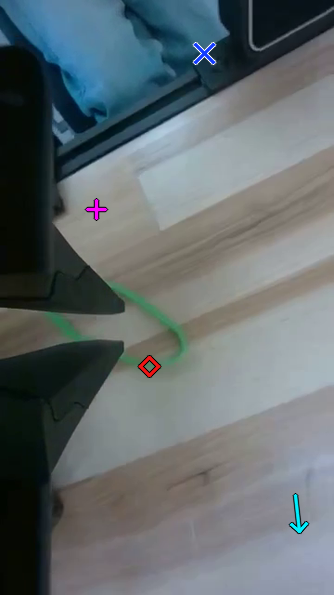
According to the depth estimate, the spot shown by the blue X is 148 mm from the camera.
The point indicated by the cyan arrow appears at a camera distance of 103 mm.
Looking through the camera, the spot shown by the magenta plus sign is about 152 mm away.
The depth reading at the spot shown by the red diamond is 128 mm.
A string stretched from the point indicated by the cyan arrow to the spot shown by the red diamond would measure 78 mm.
